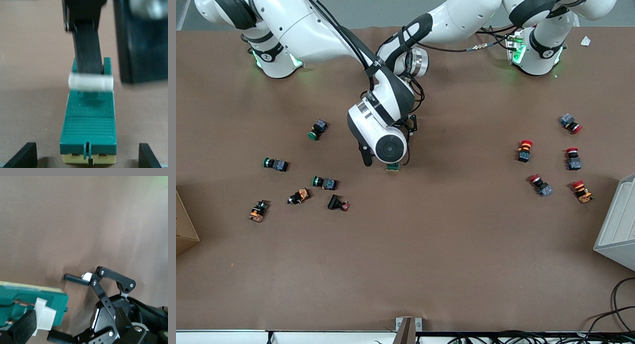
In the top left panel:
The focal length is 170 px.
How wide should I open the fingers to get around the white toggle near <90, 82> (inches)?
~0.6 inches
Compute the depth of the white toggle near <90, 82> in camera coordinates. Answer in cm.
~15.2 centimeters
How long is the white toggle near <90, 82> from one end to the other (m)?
~0.041 meters
